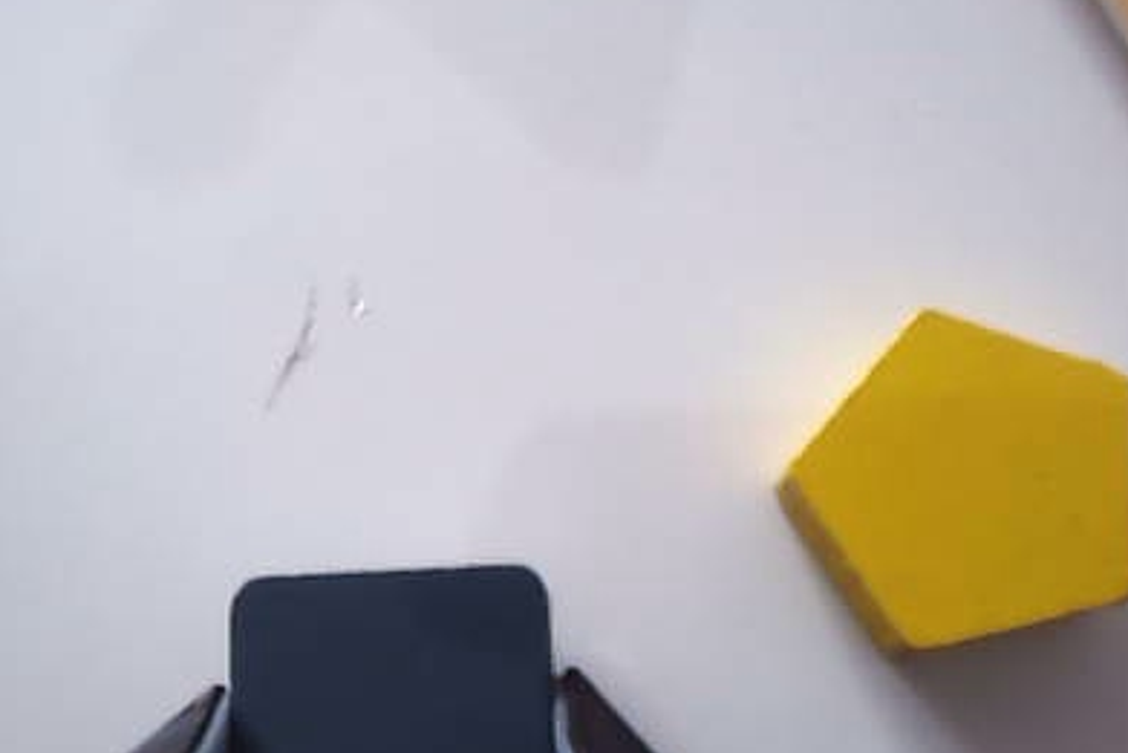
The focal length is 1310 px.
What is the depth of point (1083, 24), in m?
0.17
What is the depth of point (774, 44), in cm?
16.9
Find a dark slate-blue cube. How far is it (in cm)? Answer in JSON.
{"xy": [388, 690], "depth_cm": 12.0}
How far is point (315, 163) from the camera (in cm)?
17.0
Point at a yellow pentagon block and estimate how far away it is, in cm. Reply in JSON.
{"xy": [965, 491], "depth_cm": 13.8}
